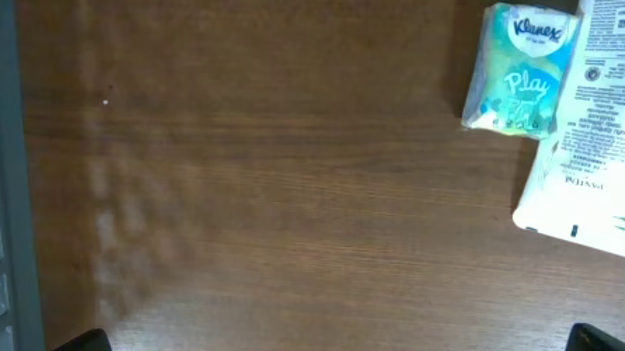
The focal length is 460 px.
Operator: Is the gap between the camera and the spot at column 466, row 134 smaller than 20 cm? Format: JSON
Robot: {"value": false}
Operator: How far off is the spot at column 464, row 260 from whoever took this picture, in cm? Format: JSON
Robot: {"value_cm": 31}
Operator: how far between the spot at column 464, row 260 and the spot at column 415, row 181
Give it in cm. Format: JSON
Robot: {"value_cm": 7}
Operator: what depth is the spot at column 82, row 171 at
Give it in cm. Format: JSON
Robot: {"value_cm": 34}
Operator: How far away does the spot at column 478, row 350 sit from the point where this was shot, in cm? Format: JSON
Robot: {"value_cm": 32}
Operator: Is the camera more than 56 cm away from the spot at column 271, row 334? Format: JSON
Robot: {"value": false}
Operator: Estimate the distance that separates the spot at column 271, row 334 and the spot at column 466, row 134. Give it in cm. Format: JSON
Robot: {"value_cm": 20}
